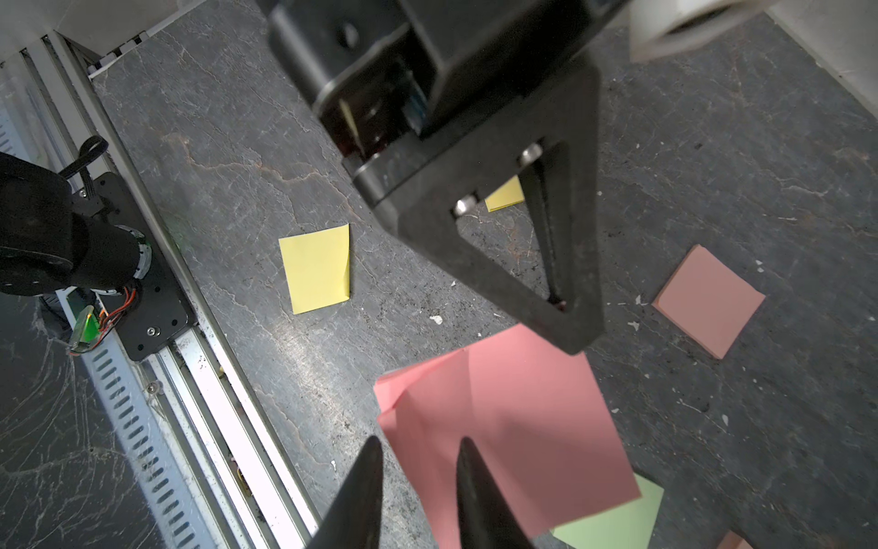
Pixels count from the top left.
Prompt: With equal real widths, which would appear narrower in the image: the pink page at pixel [513, 395] or the thin green page at pixel [617, 529]?
Response: the thin green page

Prompt: Mirror this picture across its vertical midline: is the thin green page at pixel [617, 529] now left or right of centre?
Response: left

